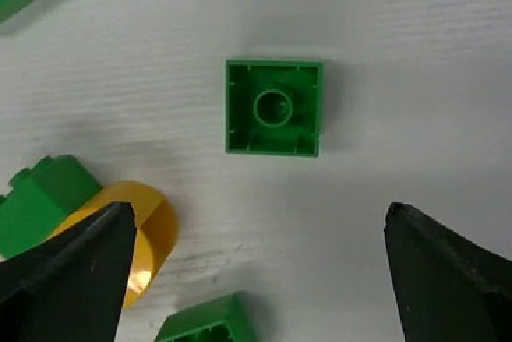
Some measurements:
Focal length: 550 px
| L/R of the green-and-yellow lego near (60, 196) w.r.t. gripper | left |
